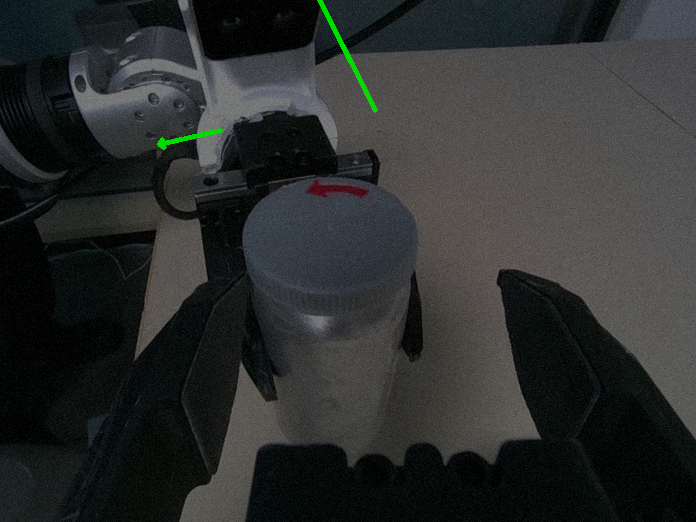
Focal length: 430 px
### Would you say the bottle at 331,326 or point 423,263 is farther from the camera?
Point 423,263.

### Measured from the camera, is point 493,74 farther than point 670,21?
No.

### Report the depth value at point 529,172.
456 mm.

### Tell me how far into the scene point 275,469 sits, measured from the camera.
61 mm.

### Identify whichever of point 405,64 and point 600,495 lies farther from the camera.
Point 405,64.

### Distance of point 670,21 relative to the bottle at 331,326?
1821 mm.

